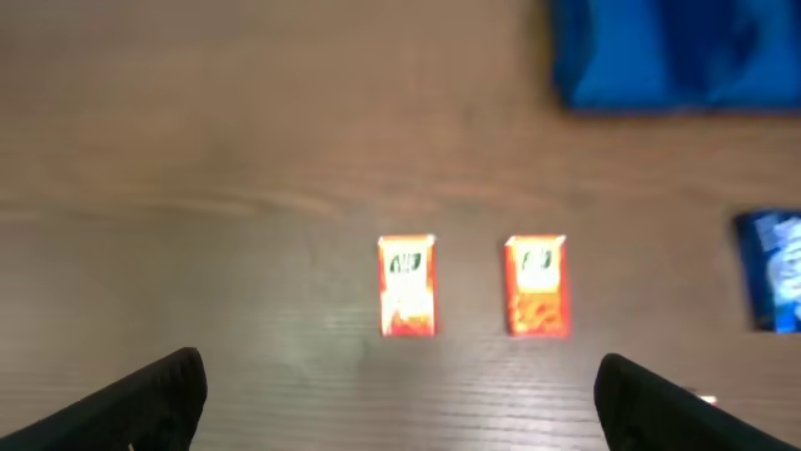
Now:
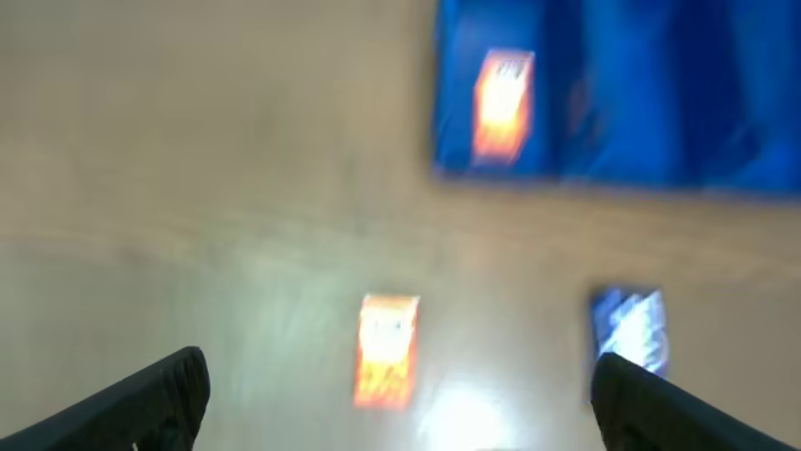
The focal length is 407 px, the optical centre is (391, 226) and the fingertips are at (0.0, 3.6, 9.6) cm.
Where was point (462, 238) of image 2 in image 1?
[594, 175]
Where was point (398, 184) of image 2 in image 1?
[523, 127]
